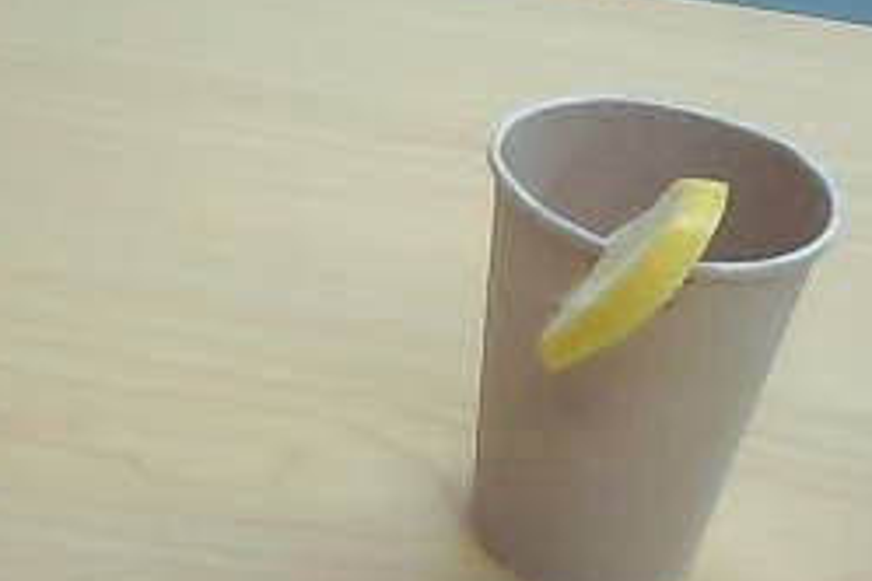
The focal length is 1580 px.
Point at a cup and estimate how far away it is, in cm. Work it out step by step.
Pixel: (600, 460)
Opposite edges: (483, 340), (773, 358)
Span in the image = √((773 - 483)² + (358 - 340)²) = 291 px
Physical span ≈ 6.0 cm
Depth = focal length · physical span / span in the image = 1580 · 6.0 / 291 = 32.6 cm
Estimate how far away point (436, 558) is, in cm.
35.5
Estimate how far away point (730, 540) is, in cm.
37.7
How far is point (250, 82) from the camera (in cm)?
57.1
